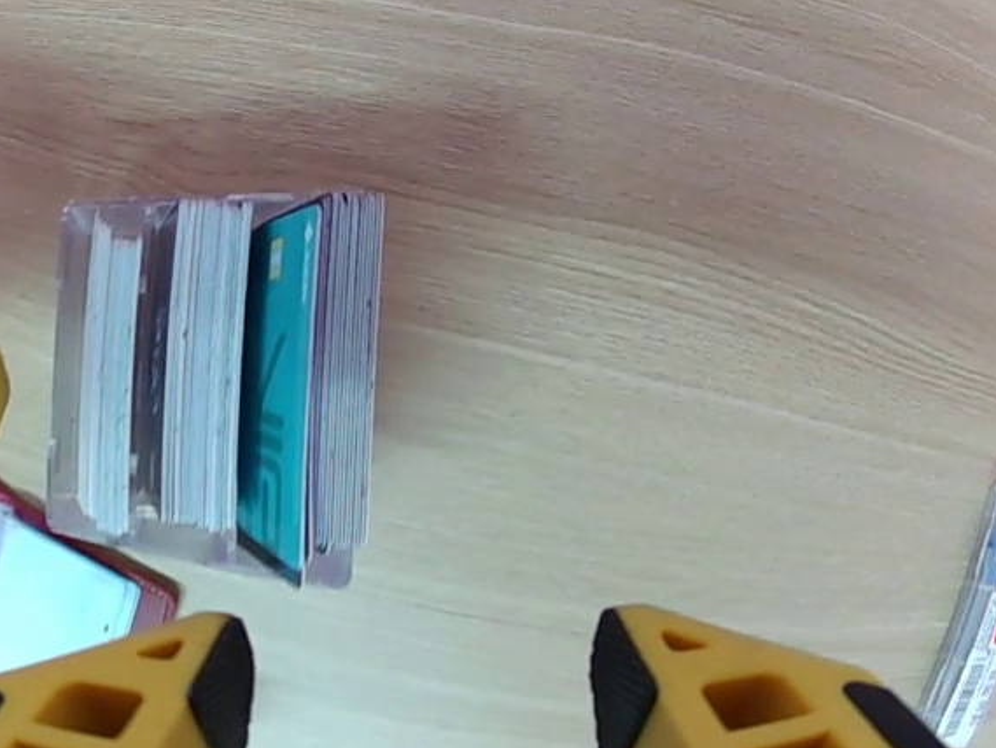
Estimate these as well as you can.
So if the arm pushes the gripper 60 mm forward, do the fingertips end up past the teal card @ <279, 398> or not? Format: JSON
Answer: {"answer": false}
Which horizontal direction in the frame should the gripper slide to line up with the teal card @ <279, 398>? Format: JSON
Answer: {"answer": "left"}
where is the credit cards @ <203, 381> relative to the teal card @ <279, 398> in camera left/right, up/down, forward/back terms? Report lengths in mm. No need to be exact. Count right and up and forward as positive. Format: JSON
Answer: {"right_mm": -20, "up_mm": 3, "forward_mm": 4}
